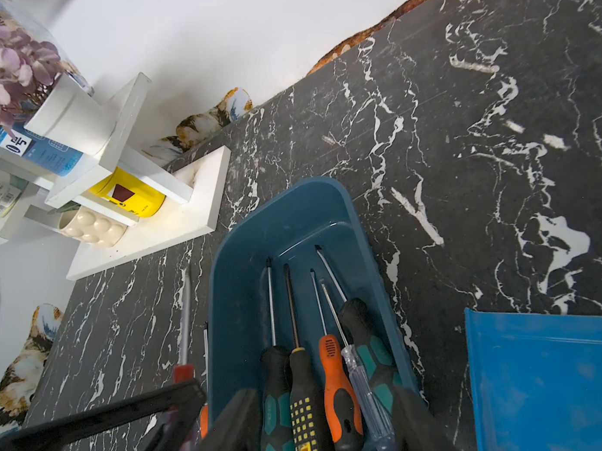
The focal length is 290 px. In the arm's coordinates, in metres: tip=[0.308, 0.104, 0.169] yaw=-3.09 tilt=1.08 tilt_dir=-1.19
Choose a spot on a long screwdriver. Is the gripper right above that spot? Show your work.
Long screwdriver: at (342, 408)
Where the gripper would land: (438, 412)
Offset right in the picture ≈ -0.064 m
Offset up in the picture ≈ 0.001 m
Picture right, in the arm's axes = (cos(yaw), sin(yaw)) = (cos(-3.09), sin(-3.09)) = (-0.999, -0.052)
Picture up, in the arm's axes = (-sin(yaw), cos(yaw)) = (0.052, -0.999)
Move = offset right · picture right + offset up · picture up = -0.064 · (-0.999, -0.052) + 0.001 · (0.052, -0.999) = (0.064, 0.002) m
Goal = tip + move = (0.308, 0.104) + (0.064, 0.002) = (0.372, 0.106) m
Length of the move = √(0.064² + 0.002²) = 0.064 m
Lined up (within 0.02 m)? 0.064 ≥ 0.02, so no
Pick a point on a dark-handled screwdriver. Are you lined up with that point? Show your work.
Dark-handled screwdriver: at (310, 426)
Where the gripper would land: (438, 412)
Offset right in the picture ≈ -0.092 m
Offset up in the picture ≈ -0.009 m
Picture right, in the arm's axes = (cos(yaw), sin(yaw)) = (cos(-3.09), sin(-3.09)) = (-0.999, -0.052)
Picture up, in the arm's axes = (-sin(yaw), cos(yaw)) = (0.052, -0.999)
Move = offset right · picture right + offset up · picture up = -0.092 · (-0.999, -0.052) + (-0.009) · (0.052, -0.999) = (0.091, 0.014) m
Goal = tip + move = (0.308, 0.104) + (0.091, 0.014) = (0.399, 0.118) m
Length of the move = √(0.091² + 0.014²) = 0.092 m
Lined up (within 0.02 m)? 0.092 ≥ 0.02, so no
